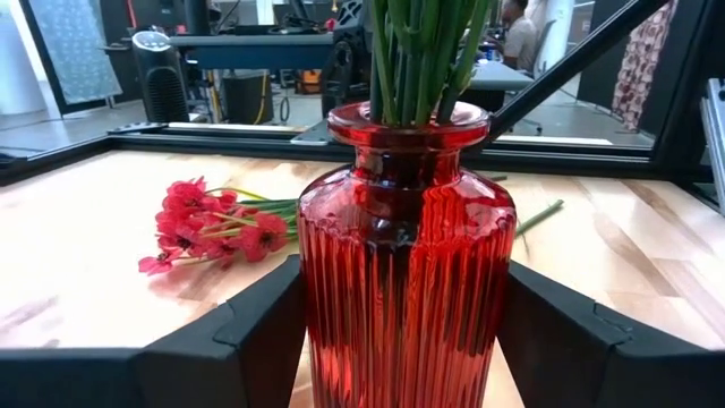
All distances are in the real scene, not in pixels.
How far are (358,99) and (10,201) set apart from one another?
0.371 metres

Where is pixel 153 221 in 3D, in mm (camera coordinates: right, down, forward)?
(-190, 13, 327)

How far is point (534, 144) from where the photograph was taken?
1.546 ft

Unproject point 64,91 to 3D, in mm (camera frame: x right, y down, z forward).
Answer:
(-3826, -1474, 4602)

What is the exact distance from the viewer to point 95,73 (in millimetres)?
4727

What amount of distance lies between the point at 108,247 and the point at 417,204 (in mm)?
299

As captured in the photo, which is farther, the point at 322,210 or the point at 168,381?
the point at 322,210

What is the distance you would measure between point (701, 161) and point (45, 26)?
20.067 feet

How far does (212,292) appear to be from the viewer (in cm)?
23.1

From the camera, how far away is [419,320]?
7.9cm

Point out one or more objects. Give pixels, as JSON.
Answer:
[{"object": "red ribbed glass vase", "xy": [409, 261]}]

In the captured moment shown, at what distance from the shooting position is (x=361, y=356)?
0.084 metres

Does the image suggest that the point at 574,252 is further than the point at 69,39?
No

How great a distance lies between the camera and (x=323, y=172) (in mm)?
436

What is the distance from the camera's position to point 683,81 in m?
0.364

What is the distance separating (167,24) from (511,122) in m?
4.032

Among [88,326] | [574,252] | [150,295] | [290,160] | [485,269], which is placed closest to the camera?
[485,269]

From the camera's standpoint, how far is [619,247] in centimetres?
27.6
